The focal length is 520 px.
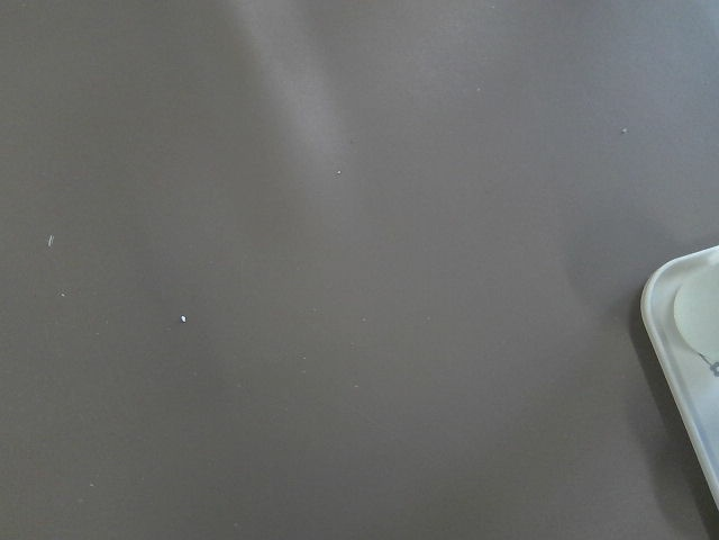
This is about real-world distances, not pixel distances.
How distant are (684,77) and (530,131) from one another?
0.415 ft

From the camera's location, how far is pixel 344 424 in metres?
0.318

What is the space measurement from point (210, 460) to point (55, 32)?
0.311 m

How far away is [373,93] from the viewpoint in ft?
1.197

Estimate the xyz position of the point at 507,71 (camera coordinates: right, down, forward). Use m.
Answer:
(0.105, -0.144, 0.373)

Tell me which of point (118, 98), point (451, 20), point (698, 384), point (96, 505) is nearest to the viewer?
point (96, 505)

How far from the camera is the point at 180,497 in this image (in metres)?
0.306

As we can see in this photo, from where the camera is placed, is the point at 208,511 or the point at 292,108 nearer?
the point at 208,511

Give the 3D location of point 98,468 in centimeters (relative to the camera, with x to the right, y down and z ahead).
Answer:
(-15.4, 11.5, 30.7)

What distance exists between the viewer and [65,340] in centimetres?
32.1

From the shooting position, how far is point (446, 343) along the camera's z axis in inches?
13.05

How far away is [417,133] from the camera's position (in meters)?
0.360

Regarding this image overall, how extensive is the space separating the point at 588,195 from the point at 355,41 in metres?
0.195

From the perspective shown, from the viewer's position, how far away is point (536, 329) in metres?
0.336

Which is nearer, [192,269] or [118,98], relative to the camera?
[192,269]

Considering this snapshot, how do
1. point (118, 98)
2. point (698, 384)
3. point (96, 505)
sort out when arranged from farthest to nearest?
point (118, 98) → point (698, 384) → point (96, 505)

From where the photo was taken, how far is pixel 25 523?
0.981 ft

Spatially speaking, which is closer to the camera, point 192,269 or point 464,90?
point 192,269

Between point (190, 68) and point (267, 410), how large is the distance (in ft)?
0.782

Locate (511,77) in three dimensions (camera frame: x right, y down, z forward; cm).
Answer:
(10.8, -14.0, 37.3)

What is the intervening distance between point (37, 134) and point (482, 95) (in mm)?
304

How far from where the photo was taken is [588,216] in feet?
1.159

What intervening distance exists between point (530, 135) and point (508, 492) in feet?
0.770
